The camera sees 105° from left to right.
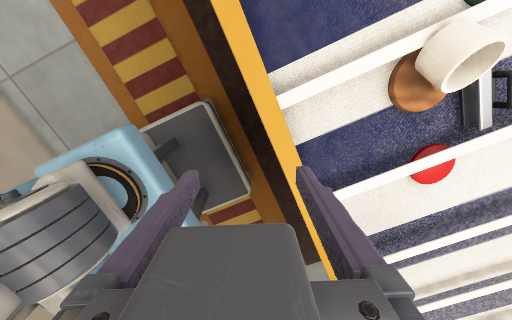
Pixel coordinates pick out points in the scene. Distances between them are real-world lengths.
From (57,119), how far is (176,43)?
0.835m

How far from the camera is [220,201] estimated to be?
110.8 cm

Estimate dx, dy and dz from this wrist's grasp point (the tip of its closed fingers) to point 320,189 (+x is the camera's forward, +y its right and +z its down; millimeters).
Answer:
(-42, 48, 4)

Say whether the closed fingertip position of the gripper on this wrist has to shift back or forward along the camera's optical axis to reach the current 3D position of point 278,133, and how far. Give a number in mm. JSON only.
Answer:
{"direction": "forward", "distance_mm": 169}

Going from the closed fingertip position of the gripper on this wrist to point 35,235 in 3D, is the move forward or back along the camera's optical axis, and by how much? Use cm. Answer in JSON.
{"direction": "forward", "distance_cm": 2.4}

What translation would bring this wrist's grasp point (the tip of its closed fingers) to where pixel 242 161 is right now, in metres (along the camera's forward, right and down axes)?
(1.072, -0.077, -0.005)

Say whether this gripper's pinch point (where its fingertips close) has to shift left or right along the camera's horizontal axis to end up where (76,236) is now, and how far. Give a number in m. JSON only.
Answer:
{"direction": "left", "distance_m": 0.188}

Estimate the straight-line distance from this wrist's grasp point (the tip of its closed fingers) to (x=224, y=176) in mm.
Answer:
904

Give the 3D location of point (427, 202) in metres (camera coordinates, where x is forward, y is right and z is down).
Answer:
(0.453, 0.391, 0.097)

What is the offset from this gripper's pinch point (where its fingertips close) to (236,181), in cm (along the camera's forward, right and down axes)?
(89.9, -9.8, 10.1)

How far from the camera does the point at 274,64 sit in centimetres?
34.5

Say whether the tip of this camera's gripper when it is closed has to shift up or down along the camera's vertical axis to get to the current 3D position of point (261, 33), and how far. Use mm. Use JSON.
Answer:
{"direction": "up", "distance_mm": 223}

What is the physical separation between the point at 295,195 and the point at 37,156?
1.520 m

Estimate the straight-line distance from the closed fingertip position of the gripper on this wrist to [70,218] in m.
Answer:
0.206

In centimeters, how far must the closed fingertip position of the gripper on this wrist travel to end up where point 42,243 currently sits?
21.6

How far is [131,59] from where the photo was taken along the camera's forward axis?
40.02 inches

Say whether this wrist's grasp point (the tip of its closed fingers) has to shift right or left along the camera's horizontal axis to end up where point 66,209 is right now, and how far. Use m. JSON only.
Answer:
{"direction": "left", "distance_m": 0.198}

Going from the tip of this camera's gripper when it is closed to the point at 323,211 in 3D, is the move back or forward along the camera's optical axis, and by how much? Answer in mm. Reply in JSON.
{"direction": "back", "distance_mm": 62}

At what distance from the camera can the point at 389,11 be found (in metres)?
0.322

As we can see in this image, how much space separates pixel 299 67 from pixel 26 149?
1.537 meters
